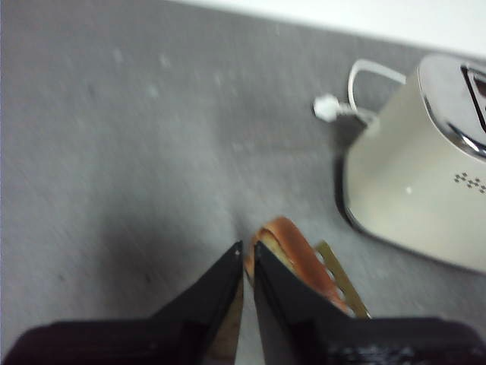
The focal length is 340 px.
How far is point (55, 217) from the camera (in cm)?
33.3
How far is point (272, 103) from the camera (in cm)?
52.6
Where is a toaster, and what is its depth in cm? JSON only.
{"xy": [414, 169], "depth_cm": 32.8}
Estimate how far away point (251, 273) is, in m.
0.347
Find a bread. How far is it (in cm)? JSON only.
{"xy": [279, 235], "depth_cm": 23.7}
